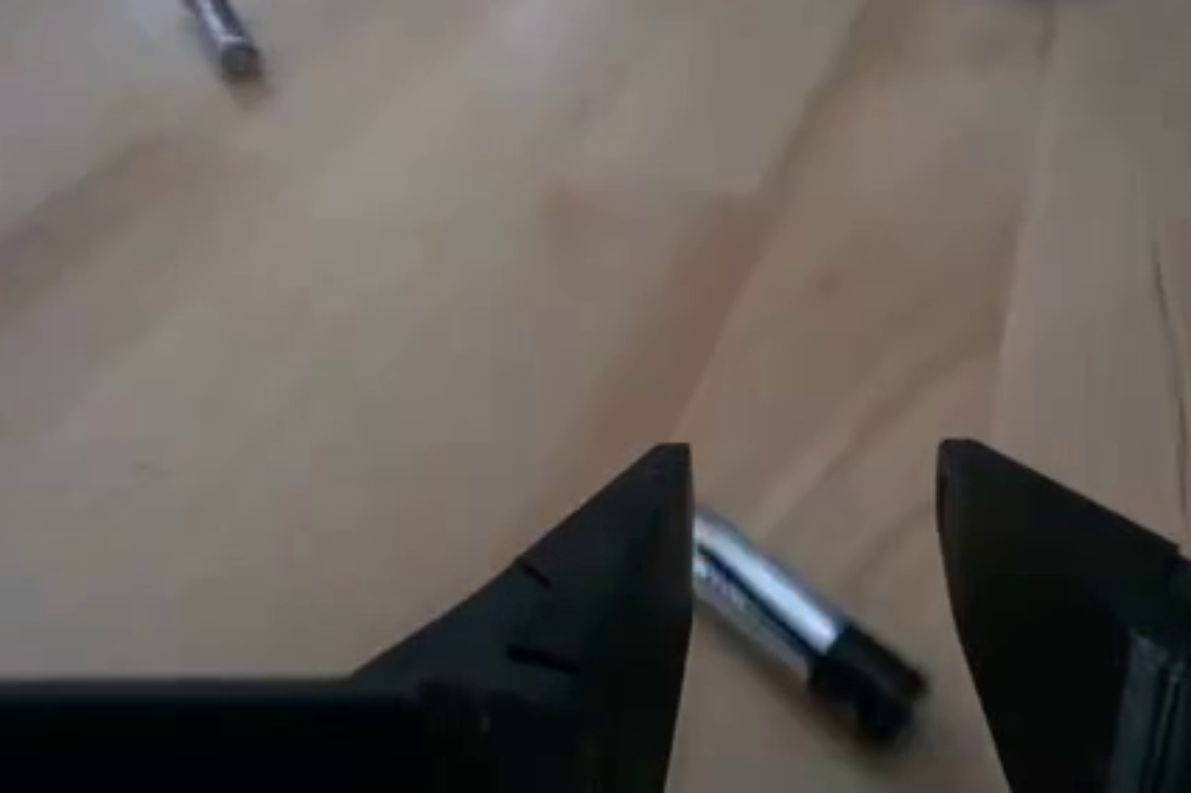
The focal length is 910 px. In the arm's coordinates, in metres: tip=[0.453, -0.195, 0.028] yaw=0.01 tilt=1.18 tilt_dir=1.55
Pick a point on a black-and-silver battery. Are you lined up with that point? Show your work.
Black-and-silver battery: at (805, 637)
Spot straight below the gripper: (784, 590)
Gap right in the image: about 0.003 m
Gap up in the image: about -0.007 m
Image right, in the arm's axes = (cos(yaw), sin(yaw)) = (cos(0.01), sin(0.01)) = (1.000, 0.010)
Image up, in the arm's axes = (-sin(yaw), cos(yaw)) = (-0.010, 1.000)
Move = gap right * image right + gap up * image up = 0.003 * (1.000, 0.010) + (-0.007) * (-0.010, 1.000) = (0.003, -0.007) m
Goal = tip + move = (0.453, -0.195) + (0.003, -0.007) = (0.456, -0.202) m
Distance to move = sqrt(0.003^2 + (-0.007)^2) = 0.008 m
Lined up (within 0.02 m)? 0.008 < 0.02, so yes
